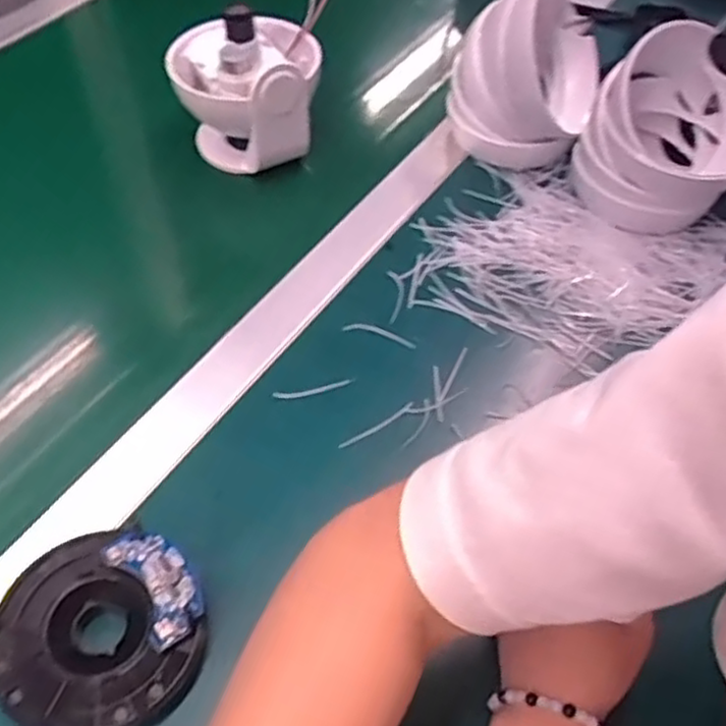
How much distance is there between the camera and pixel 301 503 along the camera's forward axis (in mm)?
426

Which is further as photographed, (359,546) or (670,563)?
(359,546)

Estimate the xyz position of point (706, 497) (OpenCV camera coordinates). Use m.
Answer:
(0.097, 0.038, 0.204)

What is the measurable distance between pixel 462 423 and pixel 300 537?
0.413 feet

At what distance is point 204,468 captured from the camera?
0.425 metres

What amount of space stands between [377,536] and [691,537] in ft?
0.360

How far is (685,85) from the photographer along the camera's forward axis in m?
0.610

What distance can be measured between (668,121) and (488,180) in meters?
0.164

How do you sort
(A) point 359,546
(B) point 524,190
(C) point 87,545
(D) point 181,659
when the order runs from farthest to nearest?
1. (B) point 524,190
2. (C) point 87,545
3. (D) point 181,659
4. (A) point 359,546

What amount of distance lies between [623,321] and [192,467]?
31.7 centimetres

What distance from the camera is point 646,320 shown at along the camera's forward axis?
0.527 m

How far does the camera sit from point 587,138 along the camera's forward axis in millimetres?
602

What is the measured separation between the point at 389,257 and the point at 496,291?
0.084m

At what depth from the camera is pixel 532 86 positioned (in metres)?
0.576

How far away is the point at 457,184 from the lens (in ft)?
2.004

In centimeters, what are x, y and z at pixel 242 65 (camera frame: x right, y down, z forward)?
(-8.7, -21.6, 54.6)

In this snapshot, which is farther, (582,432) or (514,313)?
(514,313)

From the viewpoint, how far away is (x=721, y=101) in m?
0.611

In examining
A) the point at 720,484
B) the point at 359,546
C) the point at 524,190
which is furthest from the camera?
the point at 524,190

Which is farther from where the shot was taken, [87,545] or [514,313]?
[514,313]

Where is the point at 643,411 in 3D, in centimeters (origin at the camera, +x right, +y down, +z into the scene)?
(8.1, 1.4, 21.0)

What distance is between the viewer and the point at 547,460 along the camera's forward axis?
0.222 metres

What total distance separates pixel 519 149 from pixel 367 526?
0.437 metres
